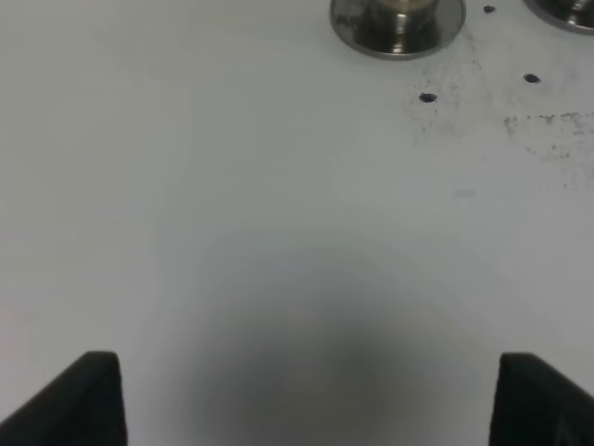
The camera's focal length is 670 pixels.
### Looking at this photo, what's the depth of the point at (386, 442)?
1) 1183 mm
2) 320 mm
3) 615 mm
2

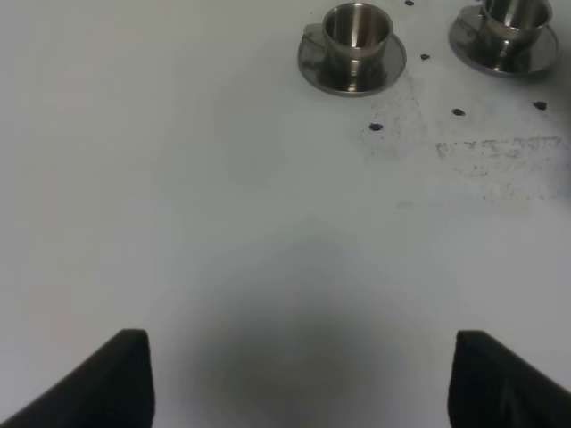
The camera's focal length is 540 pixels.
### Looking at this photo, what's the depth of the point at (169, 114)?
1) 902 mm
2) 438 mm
2

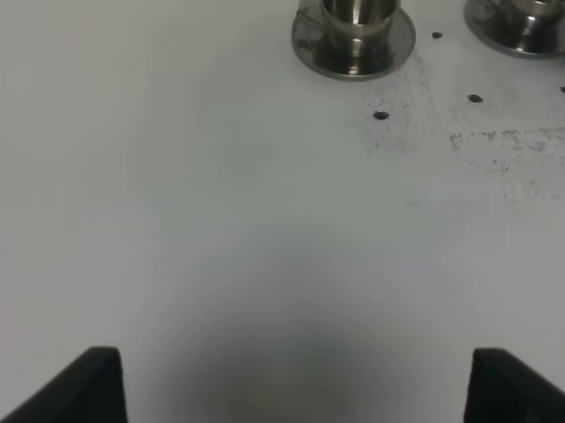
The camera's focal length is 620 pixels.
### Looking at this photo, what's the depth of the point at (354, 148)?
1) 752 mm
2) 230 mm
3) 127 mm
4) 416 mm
4

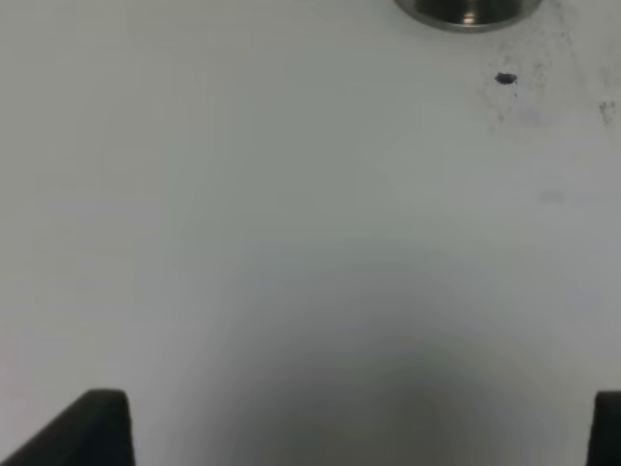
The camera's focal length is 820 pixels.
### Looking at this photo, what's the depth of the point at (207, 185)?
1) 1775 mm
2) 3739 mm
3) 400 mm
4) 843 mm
3

